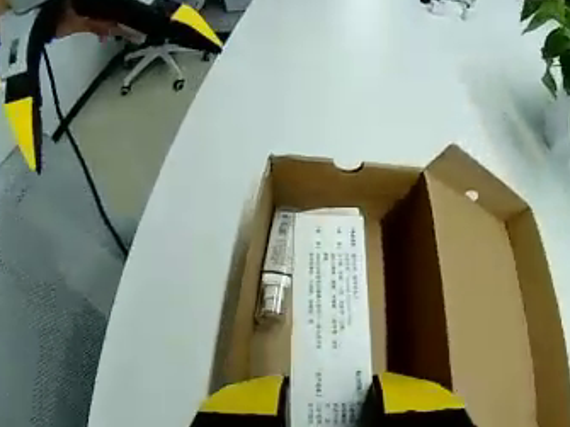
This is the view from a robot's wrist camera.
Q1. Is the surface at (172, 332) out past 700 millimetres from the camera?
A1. no

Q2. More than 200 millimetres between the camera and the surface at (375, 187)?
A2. yes

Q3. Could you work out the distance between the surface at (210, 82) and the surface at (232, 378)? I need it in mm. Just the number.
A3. 494

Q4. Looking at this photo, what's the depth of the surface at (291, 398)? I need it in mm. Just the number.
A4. 104

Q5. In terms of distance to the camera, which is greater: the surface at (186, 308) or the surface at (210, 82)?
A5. surface at (210, 82)

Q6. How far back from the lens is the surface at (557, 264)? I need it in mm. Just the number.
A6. 357

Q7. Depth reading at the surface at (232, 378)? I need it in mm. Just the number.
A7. 223

